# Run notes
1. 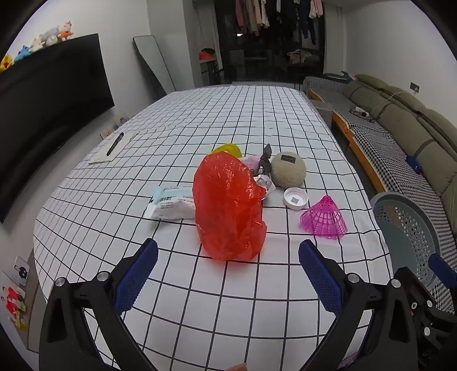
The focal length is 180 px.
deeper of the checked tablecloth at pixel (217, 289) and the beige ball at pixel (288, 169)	the beige ball
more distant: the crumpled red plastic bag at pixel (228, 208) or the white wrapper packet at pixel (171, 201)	the white wrapper packet
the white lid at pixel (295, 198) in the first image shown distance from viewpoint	0.27 metres
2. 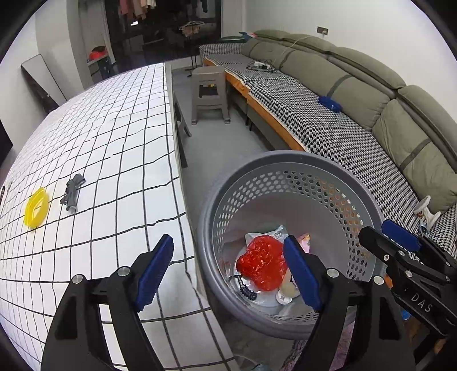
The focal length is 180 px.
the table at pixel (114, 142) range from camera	0.25 metres
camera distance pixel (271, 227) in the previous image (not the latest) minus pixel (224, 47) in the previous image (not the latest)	-2.50 metres
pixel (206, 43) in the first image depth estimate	2.59 metres
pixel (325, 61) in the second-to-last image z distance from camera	2.48 metres
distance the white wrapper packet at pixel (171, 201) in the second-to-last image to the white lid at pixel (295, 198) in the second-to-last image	0.20 metres
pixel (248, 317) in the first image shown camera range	0.16 metres
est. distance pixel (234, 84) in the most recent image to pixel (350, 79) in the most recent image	0.97 metres
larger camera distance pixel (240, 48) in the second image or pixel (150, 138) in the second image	pixel (240, 48) in the second image
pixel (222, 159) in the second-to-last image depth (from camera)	0.18 metres
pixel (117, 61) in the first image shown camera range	1.17 metres
